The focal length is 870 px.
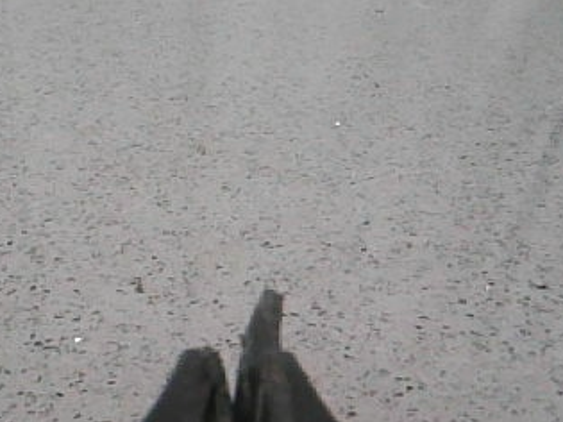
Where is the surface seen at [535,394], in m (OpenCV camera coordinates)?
(0.068, 0.049, 0.238)

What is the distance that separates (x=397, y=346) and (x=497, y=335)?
1.23 inches

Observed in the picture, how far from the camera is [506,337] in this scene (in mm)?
261

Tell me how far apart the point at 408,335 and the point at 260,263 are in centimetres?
5.7

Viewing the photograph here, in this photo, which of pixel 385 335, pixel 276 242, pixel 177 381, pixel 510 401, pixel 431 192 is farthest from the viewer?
pixel 431 192

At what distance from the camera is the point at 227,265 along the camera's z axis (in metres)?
0.288

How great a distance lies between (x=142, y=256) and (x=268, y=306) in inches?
5.67

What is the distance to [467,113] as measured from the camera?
1.403 ft

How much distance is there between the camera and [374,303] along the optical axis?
27.3 cm

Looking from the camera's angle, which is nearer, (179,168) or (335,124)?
(179,168)

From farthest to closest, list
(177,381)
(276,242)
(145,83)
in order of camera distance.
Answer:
1. (145,83)
2. (276,242)
3. (177,381)

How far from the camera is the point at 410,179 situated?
355 mm

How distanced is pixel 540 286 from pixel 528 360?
0.140 ft

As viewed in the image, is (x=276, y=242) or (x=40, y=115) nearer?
(x=276, y=242)

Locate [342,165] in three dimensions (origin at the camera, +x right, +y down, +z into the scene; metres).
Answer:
(0.025, -0.019, 0.366)

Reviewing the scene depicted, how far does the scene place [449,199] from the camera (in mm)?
342

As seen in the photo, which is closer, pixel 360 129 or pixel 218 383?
pixel 218 383

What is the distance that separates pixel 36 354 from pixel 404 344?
0.341 feet

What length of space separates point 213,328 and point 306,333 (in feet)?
0.089

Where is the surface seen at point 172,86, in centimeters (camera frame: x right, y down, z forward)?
(-5.5, -6.2, 43.8)

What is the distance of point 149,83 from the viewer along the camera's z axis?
0.442 m

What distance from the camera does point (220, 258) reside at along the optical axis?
29.2 cm

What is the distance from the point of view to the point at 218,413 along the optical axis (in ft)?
0.348
